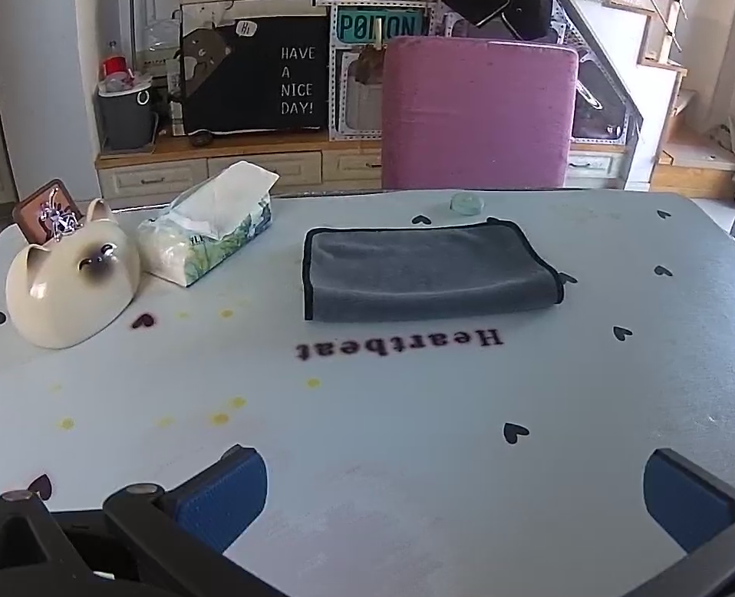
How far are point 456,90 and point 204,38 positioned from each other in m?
1.024

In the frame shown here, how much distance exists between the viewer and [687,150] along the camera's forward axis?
8.600 ft

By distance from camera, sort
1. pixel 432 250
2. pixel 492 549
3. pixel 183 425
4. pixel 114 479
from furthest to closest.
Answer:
pixel 432 250 > pixel 183 425 > pixel 114 479 > pixel 492 549

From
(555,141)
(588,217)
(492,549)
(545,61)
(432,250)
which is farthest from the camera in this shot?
(555,141)

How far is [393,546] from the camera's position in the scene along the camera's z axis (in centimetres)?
41.3

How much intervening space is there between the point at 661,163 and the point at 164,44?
2454 mm

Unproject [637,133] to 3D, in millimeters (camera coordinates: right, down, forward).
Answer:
(1246, -796, 2398)

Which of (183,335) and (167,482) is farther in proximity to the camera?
(183,335)

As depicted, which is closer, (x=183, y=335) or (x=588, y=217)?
(x=183, y=335)

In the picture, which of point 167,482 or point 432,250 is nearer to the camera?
point 167,482

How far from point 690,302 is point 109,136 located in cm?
231.1

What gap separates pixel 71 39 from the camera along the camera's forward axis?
1.870 metres

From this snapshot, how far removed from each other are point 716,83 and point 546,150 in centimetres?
150.9

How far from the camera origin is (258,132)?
2.340m

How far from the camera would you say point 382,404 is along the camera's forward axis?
532mm

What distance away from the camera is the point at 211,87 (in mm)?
2186

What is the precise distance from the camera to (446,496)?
448 mm

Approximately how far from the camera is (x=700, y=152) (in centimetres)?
261.1

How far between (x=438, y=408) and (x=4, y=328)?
1.741 ft

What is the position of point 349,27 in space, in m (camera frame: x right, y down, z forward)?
(-0.097, -1.035, 2.024)

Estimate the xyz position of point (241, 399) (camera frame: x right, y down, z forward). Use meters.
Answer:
(-0.122, 0.095, 0.535)

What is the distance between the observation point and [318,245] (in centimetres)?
72.2

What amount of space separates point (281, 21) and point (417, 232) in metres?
1.665
